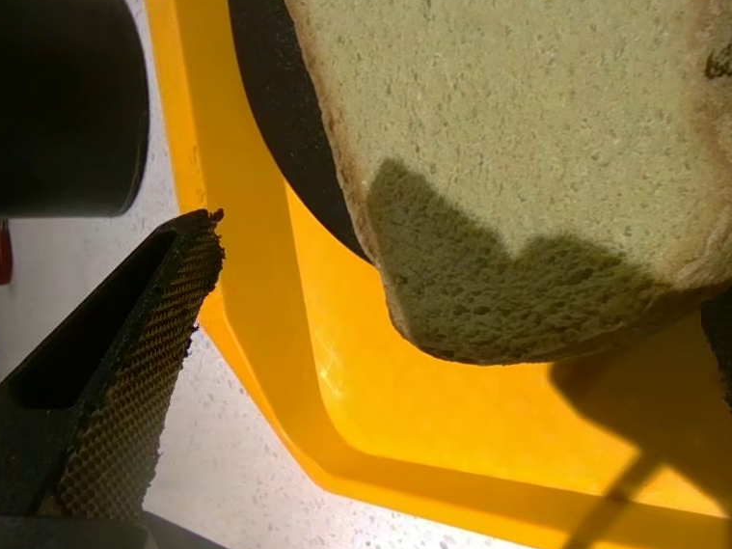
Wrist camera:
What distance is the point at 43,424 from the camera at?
approx. 0.074 meters

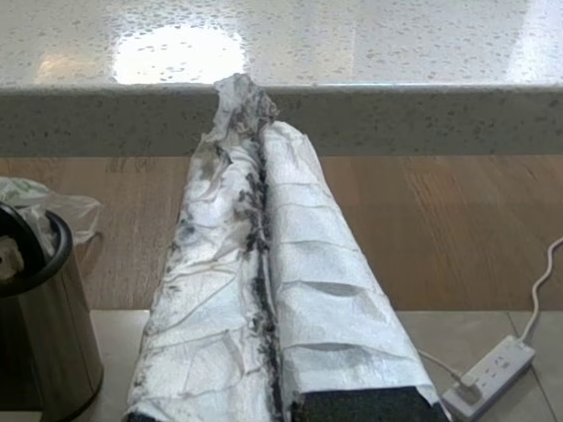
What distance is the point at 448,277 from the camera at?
approx. 1.462 meters

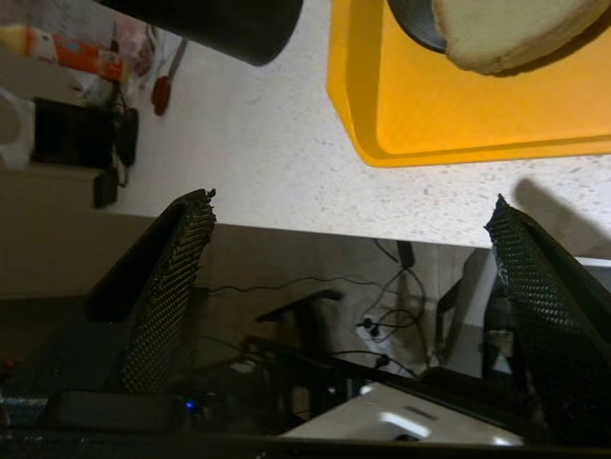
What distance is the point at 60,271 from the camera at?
approx. 1.945 meters

